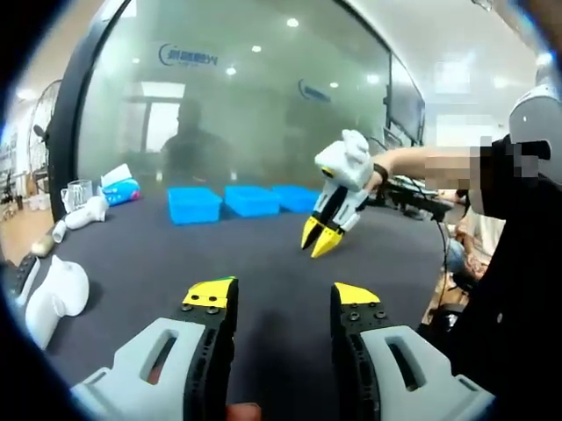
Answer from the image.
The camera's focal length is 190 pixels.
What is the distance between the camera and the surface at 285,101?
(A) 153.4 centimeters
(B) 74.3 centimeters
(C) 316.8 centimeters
B
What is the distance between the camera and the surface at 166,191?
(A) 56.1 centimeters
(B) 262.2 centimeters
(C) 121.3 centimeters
A
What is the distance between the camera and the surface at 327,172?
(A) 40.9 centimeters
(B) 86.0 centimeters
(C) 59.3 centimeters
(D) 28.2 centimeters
D
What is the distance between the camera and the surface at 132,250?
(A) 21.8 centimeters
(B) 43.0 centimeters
A
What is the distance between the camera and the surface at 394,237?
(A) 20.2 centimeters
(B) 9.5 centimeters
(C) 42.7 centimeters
C
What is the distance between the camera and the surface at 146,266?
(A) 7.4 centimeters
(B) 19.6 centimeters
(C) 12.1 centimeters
B
